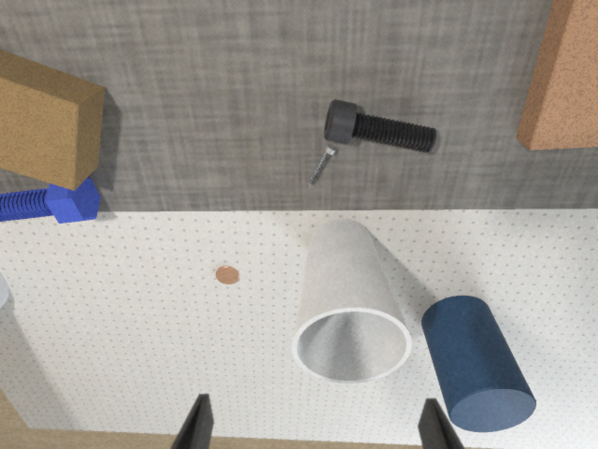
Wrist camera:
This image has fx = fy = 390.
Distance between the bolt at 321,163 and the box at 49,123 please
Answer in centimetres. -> 16.1
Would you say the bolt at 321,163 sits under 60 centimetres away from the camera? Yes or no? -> Yes
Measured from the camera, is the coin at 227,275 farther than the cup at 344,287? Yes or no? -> Yes
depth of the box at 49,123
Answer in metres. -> 0.216
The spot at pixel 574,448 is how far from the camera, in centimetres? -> 48.9
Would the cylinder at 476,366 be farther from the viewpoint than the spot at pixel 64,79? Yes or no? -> Yes
